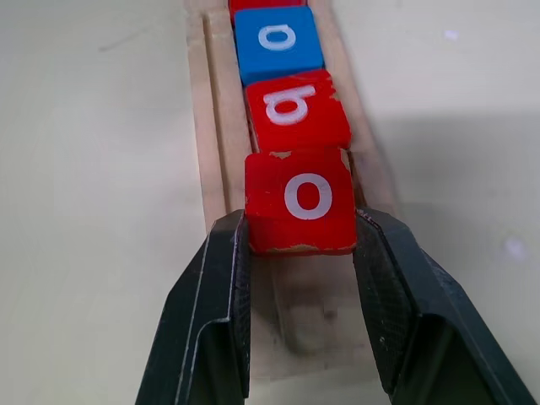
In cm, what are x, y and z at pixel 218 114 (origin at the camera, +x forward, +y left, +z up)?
(12.2, 1.8, 3.2)

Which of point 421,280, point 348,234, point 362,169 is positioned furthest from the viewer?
point 362,169

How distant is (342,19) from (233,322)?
135 mm

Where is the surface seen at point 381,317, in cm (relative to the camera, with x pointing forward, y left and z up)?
(7.1, -2.5, -2.5)

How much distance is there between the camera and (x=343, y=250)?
9.1 centimetres

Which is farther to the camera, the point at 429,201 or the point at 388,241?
the point at 429,201

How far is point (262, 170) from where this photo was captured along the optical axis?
0.324 ft

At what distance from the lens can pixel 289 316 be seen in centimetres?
9.7

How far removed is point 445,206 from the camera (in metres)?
0.111

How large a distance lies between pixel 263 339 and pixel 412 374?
4.2cm

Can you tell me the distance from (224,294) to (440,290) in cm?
4.1

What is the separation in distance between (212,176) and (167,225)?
22 mm

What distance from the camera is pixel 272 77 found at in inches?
4.85

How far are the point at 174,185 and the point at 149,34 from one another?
71 mm

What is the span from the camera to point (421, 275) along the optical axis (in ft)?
0.211

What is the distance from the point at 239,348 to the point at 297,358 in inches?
1.33

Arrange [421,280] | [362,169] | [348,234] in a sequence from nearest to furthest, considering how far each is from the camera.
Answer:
1. [421,280]
2. [348,234]
3. [362,169]

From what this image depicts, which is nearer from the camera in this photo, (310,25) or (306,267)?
(306,267)

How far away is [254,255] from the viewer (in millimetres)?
93

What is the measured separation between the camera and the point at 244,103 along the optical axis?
0.404 ft

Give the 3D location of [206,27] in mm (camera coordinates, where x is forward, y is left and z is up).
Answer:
(138, 25, 73)

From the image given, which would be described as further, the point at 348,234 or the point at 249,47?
the point at 249,47

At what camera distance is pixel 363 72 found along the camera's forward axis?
13.1 cm
